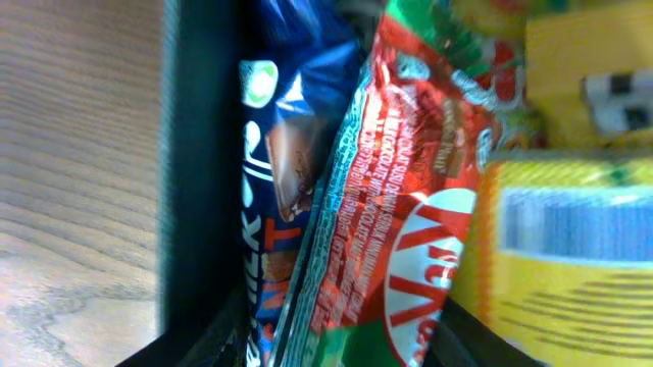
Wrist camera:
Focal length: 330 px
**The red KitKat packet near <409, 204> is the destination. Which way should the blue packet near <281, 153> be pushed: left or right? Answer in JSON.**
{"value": "right"}

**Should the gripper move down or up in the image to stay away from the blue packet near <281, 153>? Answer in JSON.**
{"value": "down"}

